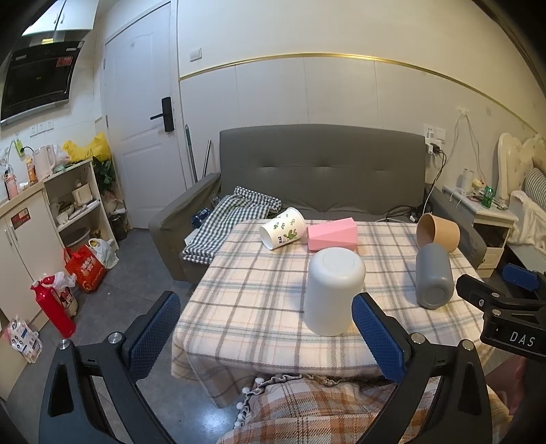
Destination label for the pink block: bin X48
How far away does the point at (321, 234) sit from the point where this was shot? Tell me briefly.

Approximately 0.394 metres.

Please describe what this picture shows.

The picture shows a room in which a robot gripper faces a table with a plaid cloth, several cups and a pink block, with a grey sofa behind it.

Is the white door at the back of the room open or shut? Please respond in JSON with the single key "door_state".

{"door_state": "shut"}

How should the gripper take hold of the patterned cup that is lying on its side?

Gently, around its sides, without squeezing.

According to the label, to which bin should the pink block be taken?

The pink block should be taken to bin X48.

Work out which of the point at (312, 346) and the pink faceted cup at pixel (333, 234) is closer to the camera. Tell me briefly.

The point at (312, 346) is nearer the lens.

